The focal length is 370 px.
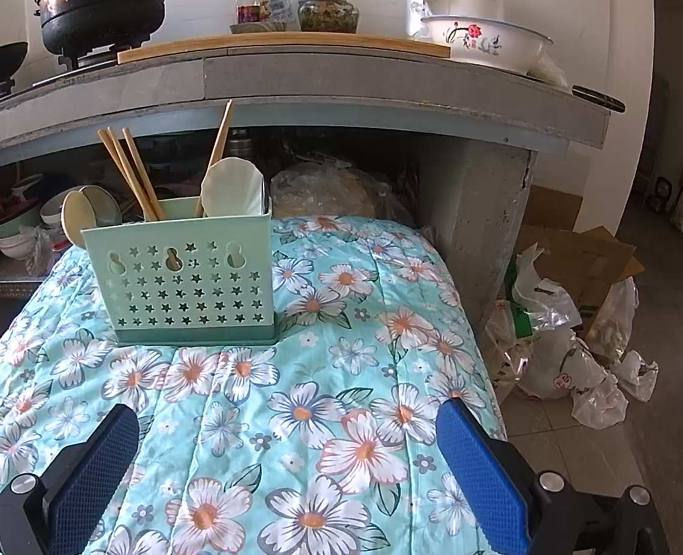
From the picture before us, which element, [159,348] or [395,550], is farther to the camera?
[159,348]

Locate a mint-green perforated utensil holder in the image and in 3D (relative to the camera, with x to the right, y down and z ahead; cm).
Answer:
(184, 282), at (-14.8, 0.3, 32.8)

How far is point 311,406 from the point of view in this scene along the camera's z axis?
311 millimetres

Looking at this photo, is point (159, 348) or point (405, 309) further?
point (405, 309)

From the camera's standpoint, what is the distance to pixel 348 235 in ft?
1.86

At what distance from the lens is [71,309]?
0.38 metres

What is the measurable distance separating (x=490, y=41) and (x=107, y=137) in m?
0.51

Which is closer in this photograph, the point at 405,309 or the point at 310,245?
the point at 405,309

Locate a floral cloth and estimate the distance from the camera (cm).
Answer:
(288, 447), 27.5 cm

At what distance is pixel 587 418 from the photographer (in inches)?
34.24

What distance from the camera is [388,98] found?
435 mm

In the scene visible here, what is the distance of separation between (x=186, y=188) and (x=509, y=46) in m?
0.75

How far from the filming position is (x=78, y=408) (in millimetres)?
277

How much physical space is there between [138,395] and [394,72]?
18.61 inches

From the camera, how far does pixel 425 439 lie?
11.18 inches

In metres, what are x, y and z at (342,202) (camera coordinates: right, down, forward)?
(0.004, -0.137, 0.666)

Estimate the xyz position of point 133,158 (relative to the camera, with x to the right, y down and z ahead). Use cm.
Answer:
(-20.5, -12.5, 31.7)

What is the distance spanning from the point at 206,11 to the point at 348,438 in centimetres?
103.1

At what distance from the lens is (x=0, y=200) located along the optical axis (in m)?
0.81

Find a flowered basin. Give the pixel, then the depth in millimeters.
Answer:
(487, 42), 426 millimeters
